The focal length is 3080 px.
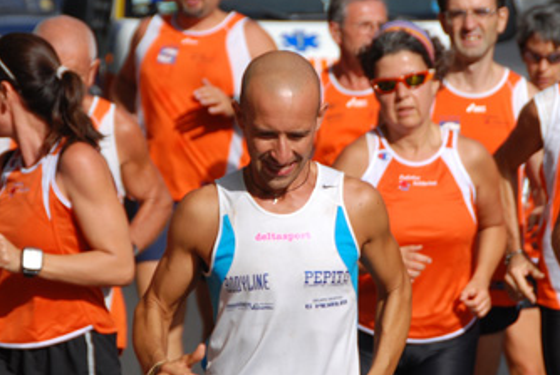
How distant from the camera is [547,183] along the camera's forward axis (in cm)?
1181

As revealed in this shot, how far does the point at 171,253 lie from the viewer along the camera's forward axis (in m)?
8.78

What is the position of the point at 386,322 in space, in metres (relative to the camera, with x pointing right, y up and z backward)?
(0.32, -0.40, -9.17)

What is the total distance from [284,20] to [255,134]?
406 inches

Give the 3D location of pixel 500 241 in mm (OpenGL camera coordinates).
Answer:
(805, -199, -11247)

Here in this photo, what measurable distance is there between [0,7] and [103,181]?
16030 mm

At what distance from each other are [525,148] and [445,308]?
3.25ft

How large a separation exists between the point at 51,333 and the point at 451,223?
161cm

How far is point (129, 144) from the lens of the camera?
39.0 ft

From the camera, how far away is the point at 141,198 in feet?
39.0

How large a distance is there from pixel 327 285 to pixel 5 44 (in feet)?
7.01

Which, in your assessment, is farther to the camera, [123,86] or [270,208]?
[123,86]

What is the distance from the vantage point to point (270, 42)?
50.4ft

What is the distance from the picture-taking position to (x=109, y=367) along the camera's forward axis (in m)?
10.5

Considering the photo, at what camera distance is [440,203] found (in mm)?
11091

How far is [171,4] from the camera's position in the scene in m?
19.0

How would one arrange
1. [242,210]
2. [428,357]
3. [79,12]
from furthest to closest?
[79,12] → [428,357] → [242,210]

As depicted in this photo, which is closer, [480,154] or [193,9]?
[480,154]

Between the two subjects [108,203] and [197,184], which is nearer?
[108,203]

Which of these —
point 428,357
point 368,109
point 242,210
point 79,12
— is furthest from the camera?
point 79,12

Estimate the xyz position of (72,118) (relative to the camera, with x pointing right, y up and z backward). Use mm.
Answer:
(-691, 232, -10284)

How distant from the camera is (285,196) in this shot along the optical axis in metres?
8.73

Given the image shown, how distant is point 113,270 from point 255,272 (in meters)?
1.62
